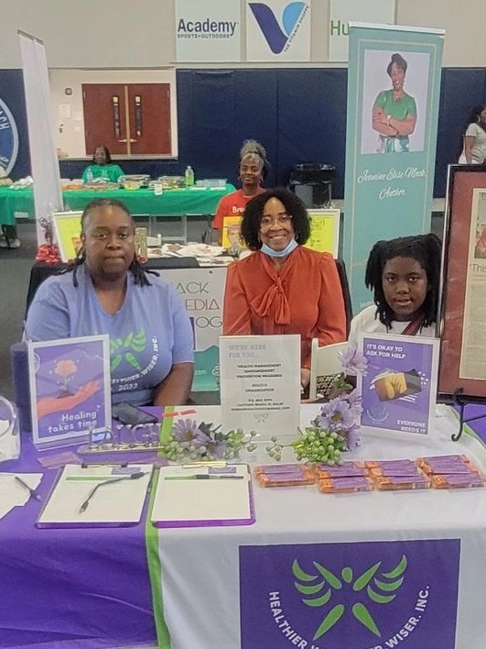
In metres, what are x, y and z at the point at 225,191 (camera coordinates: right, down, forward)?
(-0.17, -1.27, 7.07)

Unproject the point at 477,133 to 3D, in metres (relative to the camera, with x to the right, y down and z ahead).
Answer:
(2.73, -2.22, 8.61)

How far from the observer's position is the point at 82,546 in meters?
1.23

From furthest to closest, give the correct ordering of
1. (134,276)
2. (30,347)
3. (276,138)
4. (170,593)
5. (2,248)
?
1. (276,138)
2. (2,248)
3. (134,276)
4. (30,347)
5. (170,593)

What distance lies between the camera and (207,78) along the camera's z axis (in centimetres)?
906

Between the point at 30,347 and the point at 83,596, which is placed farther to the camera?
the point at 30,347

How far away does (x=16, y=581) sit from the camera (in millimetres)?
1239

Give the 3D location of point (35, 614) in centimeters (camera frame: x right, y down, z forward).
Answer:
(-35, 49, 125)

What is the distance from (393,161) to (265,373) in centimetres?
234

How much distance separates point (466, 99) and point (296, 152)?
219 centimetres

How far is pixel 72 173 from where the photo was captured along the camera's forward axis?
936 cm

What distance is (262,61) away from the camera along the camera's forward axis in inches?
355

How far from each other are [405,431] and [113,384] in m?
0.89

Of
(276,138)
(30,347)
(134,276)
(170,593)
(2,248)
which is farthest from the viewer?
(276,138)

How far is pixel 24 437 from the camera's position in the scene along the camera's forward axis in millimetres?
1603

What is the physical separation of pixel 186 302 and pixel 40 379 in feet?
7.56

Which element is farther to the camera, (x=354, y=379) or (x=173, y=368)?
(x=173, y=368)

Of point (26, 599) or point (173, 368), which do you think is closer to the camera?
point (26, 599)

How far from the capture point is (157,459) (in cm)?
150

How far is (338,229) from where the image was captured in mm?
3836

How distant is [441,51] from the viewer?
363 cm

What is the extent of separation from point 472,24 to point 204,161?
3659 millimetres

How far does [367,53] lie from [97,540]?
277 centimetres
